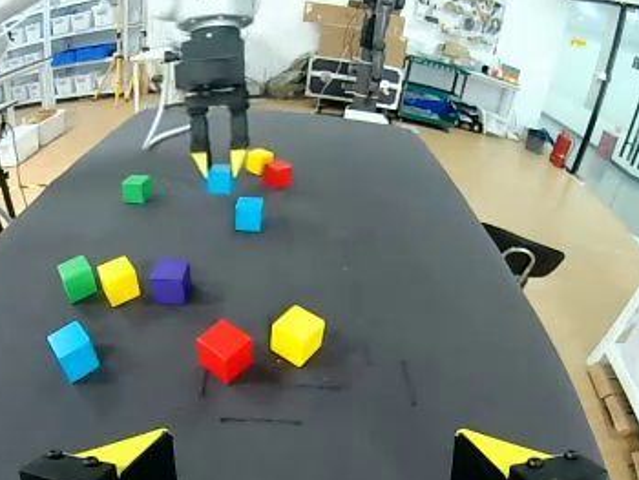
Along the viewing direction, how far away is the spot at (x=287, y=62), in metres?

It's 4.115 metres away.

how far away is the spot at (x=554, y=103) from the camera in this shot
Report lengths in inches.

Roughly 167.3 inches.

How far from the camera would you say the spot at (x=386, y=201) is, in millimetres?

Its depth is about 557 millimetres.

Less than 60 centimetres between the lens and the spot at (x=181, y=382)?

Yes

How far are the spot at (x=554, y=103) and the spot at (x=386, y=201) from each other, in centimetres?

I get 510.5 centimetres.

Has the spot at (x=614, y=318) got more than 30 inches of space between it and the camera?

Yes

